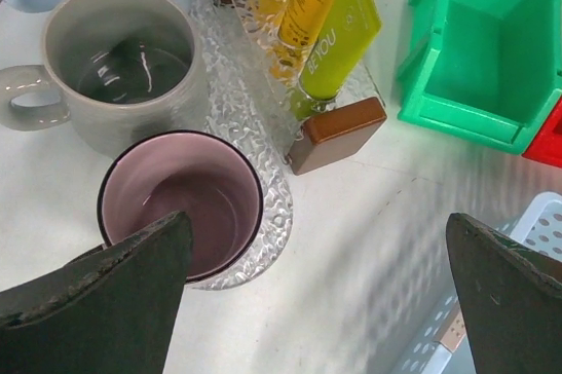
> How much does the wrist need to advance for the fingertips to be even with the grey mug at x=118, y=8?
19.2 cm
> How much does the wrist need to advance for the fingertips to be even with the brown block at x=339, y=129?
13.1 cm
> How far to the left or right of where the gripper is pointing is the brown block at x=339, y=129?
right 1.3 cm
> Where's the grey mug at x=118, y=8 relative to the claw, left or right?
left
